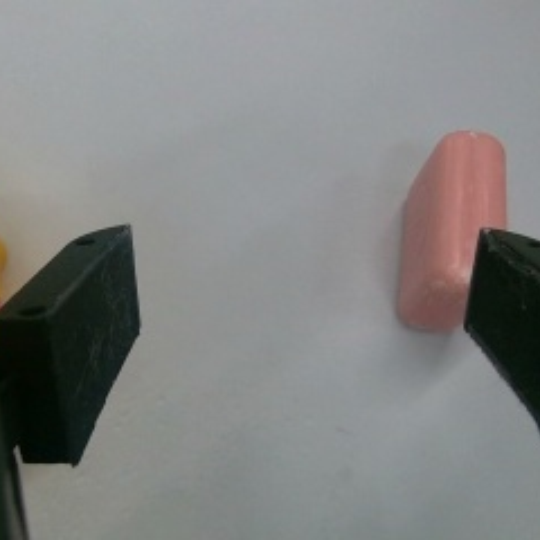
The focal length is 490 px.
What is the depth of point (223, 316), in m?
0.22
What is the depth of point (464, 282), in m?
0.18
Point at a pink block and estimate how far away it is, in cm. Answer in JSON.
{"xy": [455, 203], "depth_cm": 19.4}
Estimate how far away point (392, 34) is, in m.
0.31
